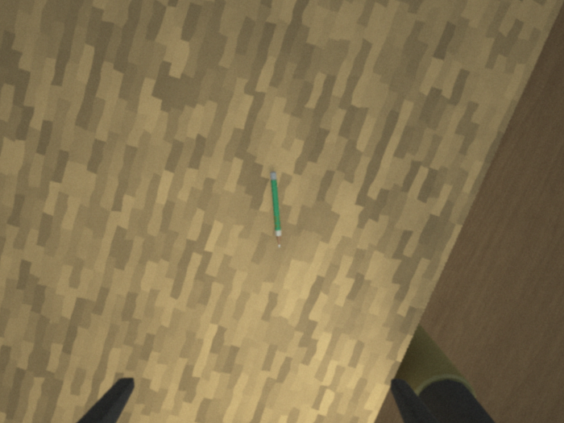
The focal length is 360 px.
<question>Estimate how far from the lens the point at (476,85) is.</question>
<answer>The point at (476,85) sits about 415 mm away.</answer>
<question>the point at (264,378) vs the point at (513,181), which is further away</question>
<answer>The point at (513,181) is deeper.</answer>
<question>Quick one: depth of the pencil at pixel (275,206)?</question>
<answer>About 425 mm from the camera.</answer>
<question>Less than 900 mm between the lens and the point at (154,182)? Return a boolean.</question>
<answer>True</answer>
